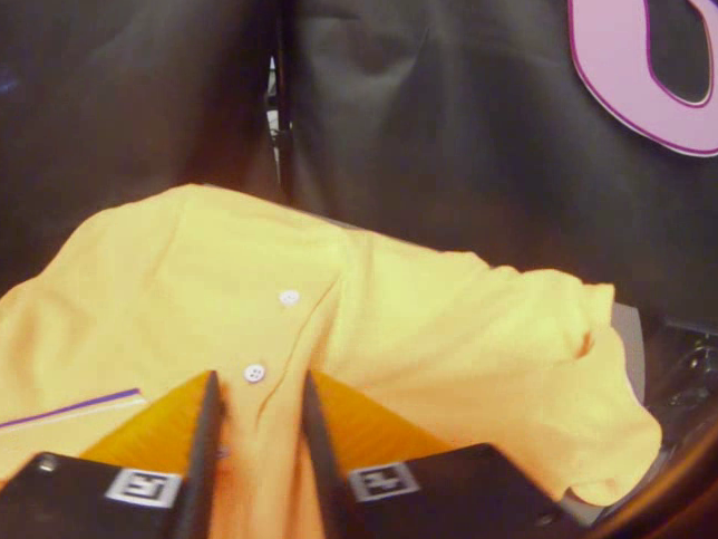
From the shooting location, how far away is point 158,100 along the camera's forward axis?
23.9 cm

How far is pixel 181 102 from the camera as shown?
25.6cm

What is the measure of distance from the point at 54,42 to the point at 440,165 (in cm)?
42.5

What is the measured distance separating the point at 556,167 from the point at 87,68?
0.470 metres

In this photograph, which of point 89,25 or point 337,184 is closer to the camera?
point 89,25

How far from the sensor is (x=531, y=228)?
0.431 m

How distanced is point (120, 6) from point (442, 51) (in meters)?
0.318

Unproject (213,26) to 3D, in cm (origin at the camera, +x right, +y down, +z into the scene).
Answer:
(-11.5, -24.8, 23.7)

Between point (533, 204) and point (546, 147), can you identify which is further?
point (533, 204)

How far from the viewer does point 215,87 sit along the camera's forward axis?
0.909 ft

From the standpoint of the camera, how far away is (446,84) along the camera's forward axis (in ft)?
1.145

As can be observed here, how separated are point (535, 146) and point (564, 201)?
8.3 centimetres

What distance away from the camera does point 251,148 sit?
14.16 inches

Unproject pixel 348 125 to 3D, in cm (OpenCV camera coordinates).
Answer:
(-0.6, -19.7, 41.1)

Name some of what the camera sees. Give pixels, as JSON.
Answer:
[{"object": "yellow button-up shirt", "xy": [393, 319]}]

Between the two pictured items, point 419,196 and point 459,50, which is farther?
point 419,196

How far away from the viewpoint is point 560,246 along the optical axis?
16.78 inches

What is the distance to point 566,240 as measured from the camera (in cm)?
41.4
